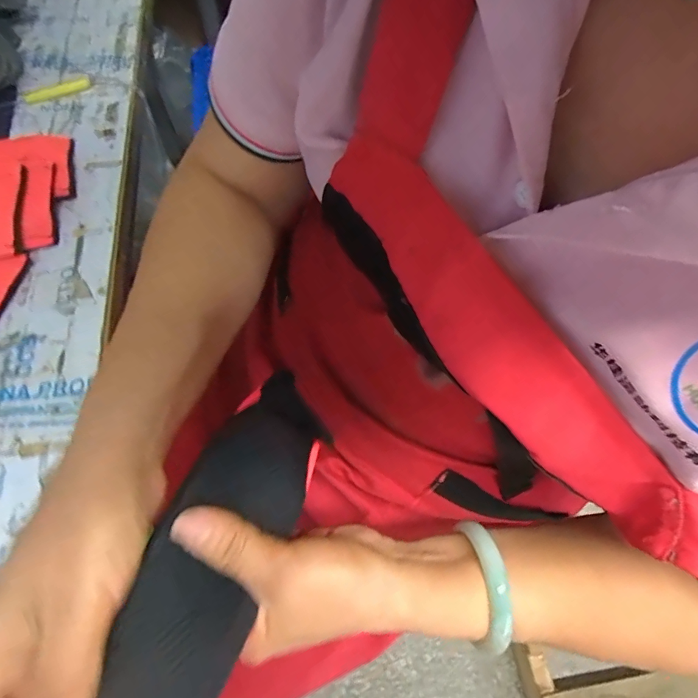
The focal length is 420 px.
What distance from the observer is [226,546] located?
8.00 inches

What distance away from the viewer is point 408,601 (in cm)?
21.7

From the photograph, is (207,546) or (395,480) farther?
(395,480)

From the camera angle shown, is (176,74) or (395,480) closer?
(395,480)

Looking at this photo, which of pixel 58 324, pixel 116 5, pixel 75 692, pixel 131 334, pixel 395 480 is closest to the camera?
pixel 75 692

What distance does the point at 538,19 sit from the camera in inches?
5.37

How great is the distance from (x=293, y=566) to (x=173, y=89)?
95.7cm

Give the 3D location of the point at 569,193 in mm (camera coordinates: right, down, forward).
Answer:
(90, -64, 171)

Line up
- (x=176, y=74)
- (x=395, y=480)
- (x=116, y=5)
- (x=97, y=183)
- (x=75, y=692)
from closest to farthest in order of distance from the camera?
1. (x=75, y=692)
2. (x=395, y=480)
3. (x=97, y=183)
4. (x=116, y=5)
5. (x=176, y=74)

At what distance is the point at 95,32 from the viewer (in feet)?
1.83

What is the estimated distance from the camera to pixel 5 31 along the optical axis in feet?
1.73

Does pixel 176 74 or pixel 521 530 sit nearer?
pixel 521 530

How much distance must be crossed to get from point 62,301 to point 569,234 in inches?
16.59

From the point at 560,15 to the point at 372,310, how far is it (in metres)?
0.17

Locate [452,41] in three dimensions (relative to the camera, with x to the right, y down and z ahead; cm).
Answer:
(4.1, -12.0, 16.3)

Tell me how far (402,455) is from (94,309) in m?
0.31

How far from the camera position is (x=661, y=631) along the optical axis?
0.23 m

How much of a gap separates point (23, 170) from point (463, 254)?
445 mm

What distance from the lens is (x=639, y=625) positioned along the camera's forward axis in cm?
23.2

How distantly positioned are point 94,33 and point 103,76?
0.337ft

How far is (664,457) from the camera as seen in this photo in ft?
0.59

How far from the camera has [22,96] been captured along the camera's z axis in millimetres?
482

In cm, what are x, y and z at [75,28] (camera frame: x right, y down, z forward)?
(-36.5, -42.8, 55.6)
